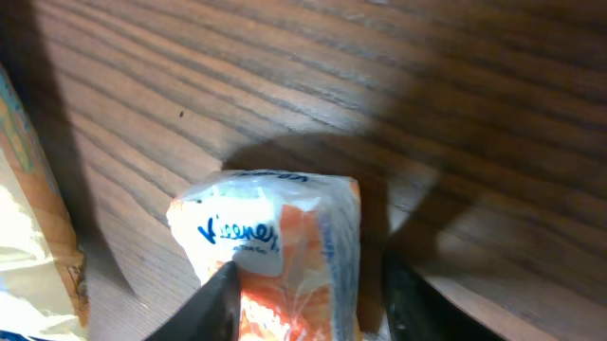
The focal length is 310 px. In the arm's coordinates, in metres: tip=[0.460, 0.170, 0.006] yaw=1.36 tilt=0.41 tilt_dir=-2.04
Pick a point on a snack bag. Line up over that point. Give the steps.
Snack bag: pixel (272, 219)
Spot straight below the gripper: (300, 282)
Offset right in the picture ≈ -0.003 m
Offset up in the picture ≈ 0.026 m
Picture right, in the arm's axes = (cos(yaw), sin(yaw)) = (cos(1.36), sin(1.36)) = (0.209, 0.978)
Picture up, in the arm's axes = (-sin(yaw), cos(yaw)) = (-0.978, 0.209)
Move = offset right * picture right + offset up * picture up = -0.003 * (0.209, 0.978) + 0.026 * (-0.978, 0.209) = (-0.026, 0.002) m
New position = tip + move = (0.460, 0.170) + (-0.026, 0.002) = (0.434, 0.172) m
Distance to move = sqrt((-0.026)^2 + 0.002^2) = 0.026 m
Lined up to begin with (within 0.02 m)? 0.026 >= 0.02, so no
